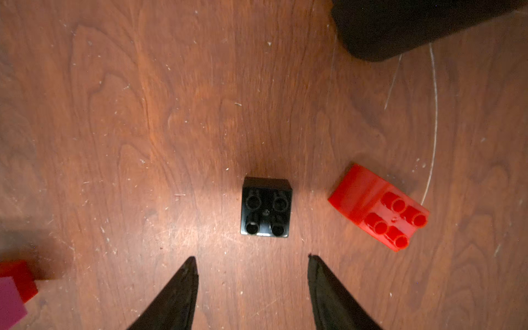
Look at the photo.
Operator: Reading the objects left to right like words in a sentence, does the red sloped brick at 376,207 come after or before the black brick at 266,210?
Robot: after
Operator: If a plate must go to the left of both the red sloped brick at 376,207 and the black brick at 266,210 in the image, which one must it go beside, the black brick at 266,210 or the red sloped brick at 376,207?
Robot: the black brick
